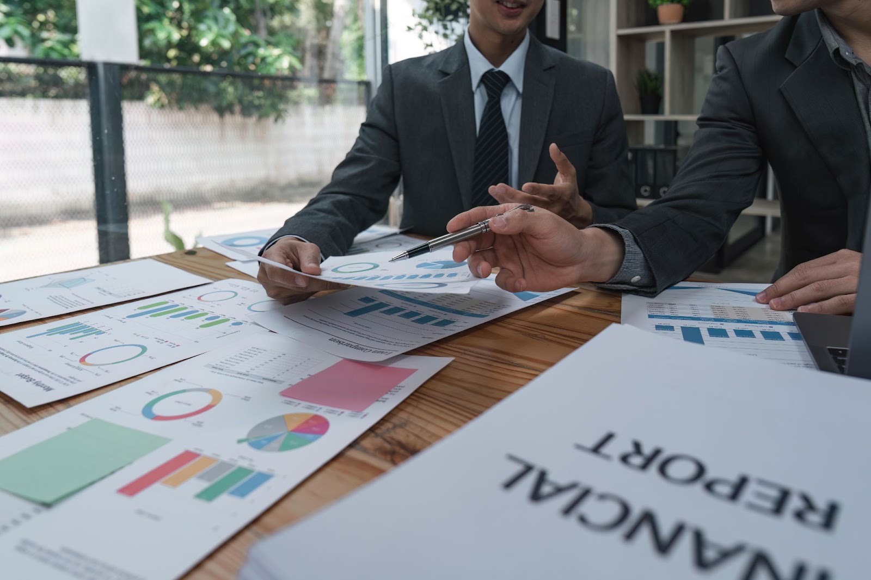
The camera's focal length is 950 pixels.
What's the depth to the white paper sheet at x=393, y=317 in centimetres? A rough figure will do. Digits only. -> 80
